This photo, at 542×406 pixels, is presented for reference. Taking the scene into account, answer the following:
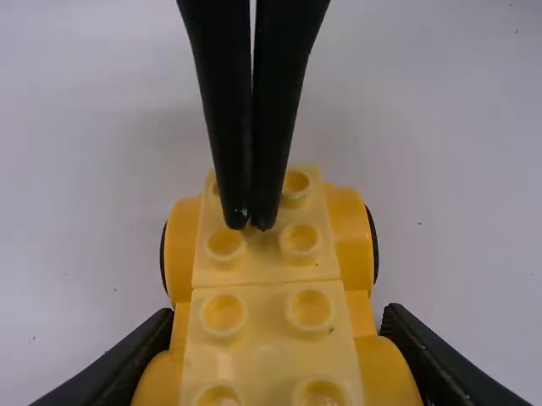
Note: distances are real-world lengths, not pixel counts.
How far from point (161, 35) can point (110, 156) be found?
0.127m

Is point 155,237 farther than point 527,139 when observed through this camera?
No

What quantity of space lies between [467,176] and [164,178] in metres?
0.132

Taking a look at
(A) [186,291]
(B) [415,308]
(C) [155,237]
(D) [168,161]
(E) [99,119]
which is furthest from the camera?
(E) [99,119]

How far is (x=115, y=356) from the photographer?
0.065 meters

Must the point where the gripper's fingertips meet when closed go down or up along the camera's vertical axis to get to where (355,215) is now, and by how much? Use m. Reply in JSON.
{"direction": "up", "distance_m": 0.032}

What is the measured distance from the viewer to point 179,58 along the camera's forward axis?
0.215m

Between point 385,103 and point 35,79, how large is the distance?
0.213 metres

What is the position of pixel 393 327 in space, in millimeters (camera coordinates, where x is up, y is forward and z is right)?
(-29, 79, 28)

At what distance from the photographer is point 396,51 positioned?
8.30 inches

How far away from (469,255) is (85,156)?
17.2 cm

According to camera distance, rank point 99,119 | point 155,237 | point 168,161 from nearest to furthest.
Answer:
point 155,237 < point 168,161 < point 99,119

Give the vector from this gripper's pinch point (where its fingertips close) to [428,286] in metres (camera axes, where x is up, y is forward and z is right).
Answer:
(0.007, 0.016, 0.050)

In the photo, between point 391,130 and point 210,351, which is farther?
point 391,130

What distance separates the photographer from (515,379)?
0.093 metres

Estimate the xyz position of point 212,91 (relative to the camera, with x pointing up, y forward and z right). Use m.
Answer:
(0.018, 0.052, -0.011)

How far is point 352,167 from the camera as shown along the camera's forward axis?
147mm

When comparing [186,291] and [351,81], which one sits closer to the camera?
[186,291]

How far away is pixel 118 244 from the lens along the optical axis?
0.126 metres

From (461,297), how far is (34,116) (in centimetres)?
22.3

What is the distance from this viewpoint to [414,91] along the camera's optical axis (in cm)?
18.2

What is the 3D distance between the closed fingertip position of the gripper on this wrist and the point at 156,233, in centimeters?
6.4

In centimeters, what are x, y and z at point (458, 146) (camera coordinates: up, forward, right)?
(2.8, 15.3, 8.4)

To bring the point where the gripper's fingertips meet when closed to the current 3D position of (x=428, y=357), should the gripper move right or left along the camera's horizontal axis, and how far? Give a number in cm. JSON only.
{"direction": "right", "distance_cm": 2.9}

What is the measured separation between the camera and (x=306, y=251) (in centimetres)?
7.1

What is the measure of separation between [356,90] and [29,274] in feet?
0.572

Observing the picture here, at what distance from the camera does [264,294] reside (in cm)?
6.7
